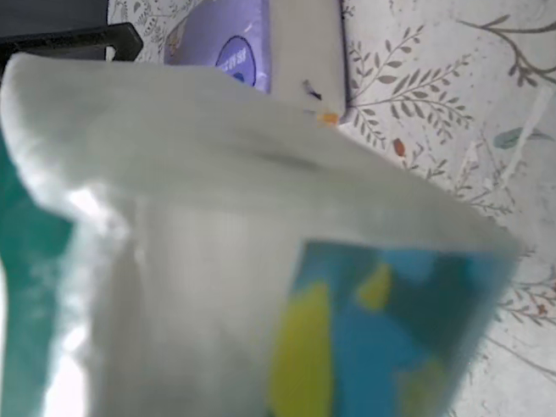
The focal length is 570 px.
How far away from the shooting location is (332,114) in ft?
1.049

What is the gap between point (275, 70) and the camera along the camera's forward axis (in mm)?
302

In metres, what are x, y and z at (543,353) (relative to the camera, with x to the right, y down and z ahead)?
(0.096, 0.049, 0.246)

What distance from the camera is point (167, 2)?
0.554m

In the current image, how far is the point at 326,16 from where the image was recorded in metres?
0.331

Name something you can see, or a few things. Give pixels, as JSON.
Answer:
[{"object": "pack", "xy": [174, 343]}]

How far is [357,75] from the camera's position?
32.8 centimetres

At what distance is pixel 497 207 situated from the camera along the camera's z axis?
26.0cm

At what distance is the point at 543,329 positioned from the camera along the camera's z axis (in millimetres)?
246

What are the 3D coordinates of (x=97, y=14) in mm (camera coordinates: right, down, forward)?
(-269, -266, 782)

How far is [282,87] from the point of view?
30.3 centimetres
